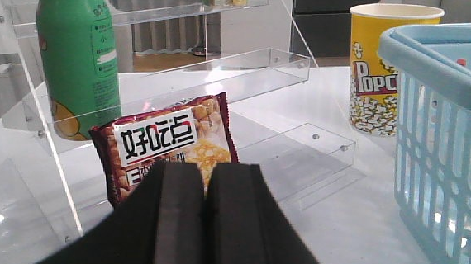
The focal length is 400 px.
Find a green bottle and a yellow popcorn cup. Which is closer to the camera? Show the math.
Green bottle: pixel (73, 18), depth ≈ 34.4 cm
Yellow popcorn cup: pixel (373, 78), depth ≈ 57.0 cm
Comparison: 34.4 < 57.0
Answer: green bottle
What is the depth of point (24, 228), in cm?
42.0
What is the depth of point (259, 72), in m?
0.500
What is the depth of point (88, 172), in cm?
52.6
